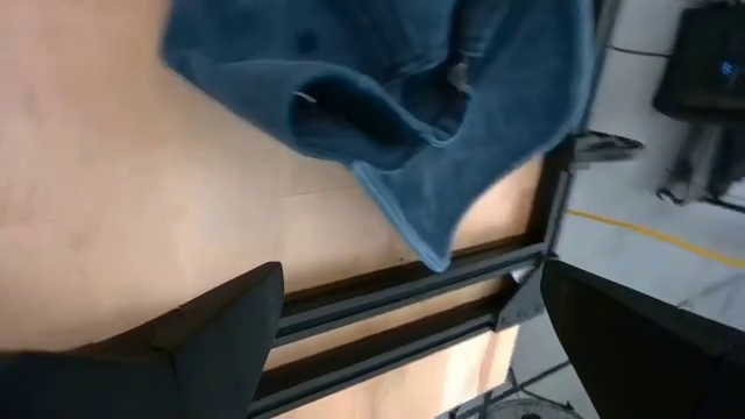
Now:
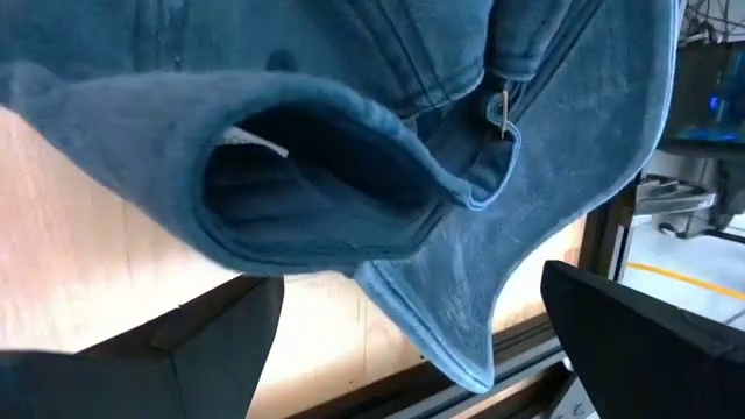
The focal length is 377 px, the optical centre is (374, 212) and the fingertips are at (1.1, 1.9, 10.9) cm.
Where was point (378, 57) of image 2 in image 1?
[375, 37]
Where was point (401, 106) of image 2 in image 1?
[389, 71]
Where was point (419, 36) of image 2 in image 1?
[402, 25]
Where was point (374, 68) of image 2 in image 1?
[371, 44]
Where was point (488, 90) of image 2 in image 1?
[453, 61]
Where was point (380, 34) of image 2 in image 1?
[377, 22]
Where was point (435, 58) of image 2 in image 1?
[413, 40]
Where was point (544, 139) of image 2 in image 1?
[496, 99]
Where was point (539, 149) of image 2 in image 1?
[493, 108]
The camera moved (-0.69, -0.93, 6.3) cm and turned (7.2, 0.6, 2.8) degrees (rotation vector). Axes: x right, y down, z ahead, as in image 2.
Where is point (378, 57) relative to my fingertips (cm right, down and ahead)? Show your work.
Same point in image 1: (375, 37)
Lens distortion: small
Without the rotation = (375, 37) rotated by (-7.2, -0.6, -2.8) degrees = (364, 92)
Shift in y = 92 - 57 = 35 px
Pixels from centre = 92 - 212 = -120 px
Depth = (focal length * move down - pixels from centre * move ahead) / shift = (377 * (-0.93) - (-120) * 6.3) / 35 = (-350.61 - (-756)) / 35 = 405.39 / 35 = 11.6 cm
Right of the camera = (x - centre x) * depth / focal length = (378 - 374) * 11.6 / 377 = 0.1 cm
Down from the camera = (y - centre y) * depth / focal length = (57 - 212) * 11.6 / 377 = -4.8 cm
From the fingertips = (right, down, depth) - fingertips = (0.1, -4.8, 11.6) - (1.1, 1.9, 10.9) = (-1.0, -6.7, 0.7) cm
Between the fingers? no
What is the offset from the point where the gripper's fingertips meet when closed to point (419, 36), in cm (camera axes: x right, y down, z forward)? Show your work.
Same point in image 1: (402, 25)
Lens distortion: small
Without the rotation = (402, 25) rotated by (-7.2, -0.6, -2.8) degrees = (389, 80)
Shift in y = 80 - 36 = 44 px
Pixels from centre = 80 - 212 = -132 px
Depth = (focal length * move down - pixels from centre * move ahead) / shift = (377 * (-0.93) - (-132) * 6.3) / 44 = (-350.61 - (-831.6)) / 44 = 480.99 / 44 = 10.9 cm
Right of the camera = (x - centre x) * depth / focal length = (419 - 374) * 10.9 / 377 = 1.3 cm
Down from the camera = (y - centre y) * depth / focal length = (36 - 212) * 10.9 / 377 = -5.1 cm
From the fingertips = (right, down, depth) - fingertips = (1.3, -5.1, 10.9) - (1.1, 1.9, 10.9) = (0.2, -7.0, 0.0) cm
Between the fingers? no
